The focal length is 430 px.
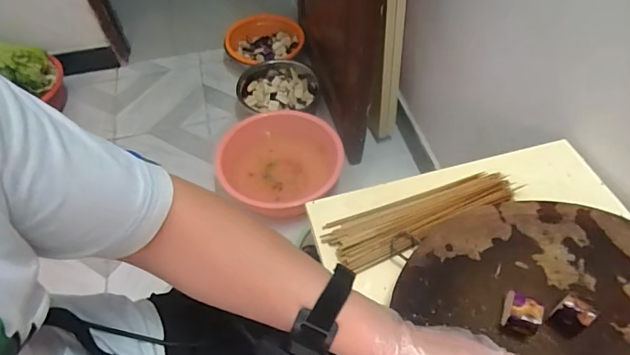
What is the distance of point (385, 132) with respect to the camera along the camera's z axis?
1396mm

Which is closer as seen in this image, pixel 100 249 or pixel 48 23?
pixel 100 249

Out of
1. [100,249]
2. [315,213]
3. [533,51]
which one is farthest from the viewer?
[533,51]

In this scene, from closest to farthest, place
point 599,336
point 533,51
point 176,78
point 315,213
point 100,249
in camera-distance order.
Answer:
point 100,249
point 599,336
point 315,213
point 533,51
point 176,78

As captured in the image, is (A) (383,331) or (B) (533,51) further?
(B) (533,51)

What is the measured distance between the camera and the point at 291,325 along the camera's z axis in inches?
14.36

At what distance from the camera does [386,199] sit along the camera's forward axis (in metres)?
0.592

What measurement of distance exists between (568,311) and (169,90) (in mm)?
1414

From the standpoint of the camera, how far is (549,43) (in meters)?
0.965

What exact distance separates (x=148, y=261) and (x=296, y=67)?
118.3 cm

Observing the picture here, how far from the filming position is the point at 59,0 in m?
1.235

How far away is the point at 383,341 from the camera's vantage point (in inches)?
13.44

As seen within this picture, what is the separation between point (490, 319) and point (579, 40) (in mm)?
754

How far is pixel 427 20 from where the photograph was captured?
121.6 centimetres

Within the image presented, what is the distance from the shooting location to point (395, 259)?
54.2cm

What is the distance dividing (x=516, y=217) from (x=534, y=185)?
121mm

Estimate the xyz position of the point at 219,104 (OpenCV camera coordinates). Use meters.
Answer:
(-0.328, -0.250, 1.456)

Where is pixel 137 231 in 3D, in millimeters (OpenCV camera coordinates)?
(-138, 42, 331)

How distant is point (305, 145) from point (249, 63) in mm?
448

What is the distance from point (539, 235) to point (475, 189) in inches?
3.99

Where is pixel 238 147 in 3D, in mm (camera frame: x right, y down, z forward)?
(-226, -89, 1255)

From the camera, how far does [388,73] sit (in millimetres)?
1323

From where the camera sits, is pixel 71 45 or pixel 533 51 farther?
pixel 71 45
